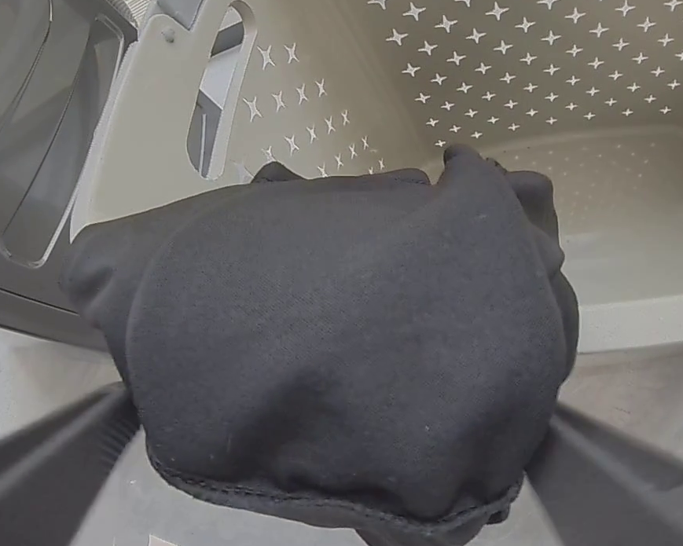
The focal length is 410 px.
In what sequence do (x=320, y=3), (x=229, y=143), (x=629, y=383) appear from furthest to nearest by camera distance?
(x=629, y=383), (x=320, y=3), (x=229, y=143)

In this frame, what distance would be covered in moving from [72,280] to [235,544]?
465mm

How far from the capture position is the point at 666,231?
13.60 inches

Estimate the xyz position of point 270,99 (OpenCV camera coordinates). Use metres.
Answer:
(-0.042, -0.104, 0.228)

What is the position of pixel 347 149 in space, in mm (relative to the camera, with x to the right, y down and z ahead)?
(6, -100, 321)

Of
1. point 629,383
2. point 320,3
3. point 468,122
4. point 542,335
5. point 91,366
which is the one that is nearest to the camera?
point 542,335

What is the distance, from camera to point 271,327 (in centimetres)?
7.7

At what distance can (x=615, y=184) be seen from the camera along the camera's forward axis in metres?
0.37

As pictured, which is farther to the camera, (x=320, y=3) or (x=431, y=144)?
(x=431, y=144)

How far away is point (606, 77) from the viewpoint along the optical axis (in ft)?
1.00

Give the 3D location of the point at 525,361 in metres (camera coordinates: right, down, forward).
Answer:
(0.033, 0.017, 0.072)

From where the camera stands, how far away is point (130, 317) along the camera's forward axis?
0.08 m

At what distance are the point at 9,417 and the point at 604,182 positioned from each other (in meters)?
1.06

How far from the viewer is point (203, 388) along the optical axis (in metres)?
0.08

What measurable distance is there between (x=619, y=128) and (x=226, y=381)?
46.1 centimetres

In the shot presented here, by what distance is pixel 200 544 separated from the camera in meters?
0.46

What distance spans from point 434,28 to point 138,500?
66.0 cm

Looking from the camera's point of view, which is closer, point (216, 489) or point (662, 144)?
point (216, 489)

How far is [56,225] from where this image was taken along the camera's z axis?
324mm

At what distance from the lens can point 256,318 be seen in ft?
0.26

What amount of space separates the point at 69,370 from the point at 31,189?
457 mm

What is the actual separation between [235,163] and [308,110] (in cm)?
9.5

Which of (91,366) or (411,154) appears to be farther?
(91,366)
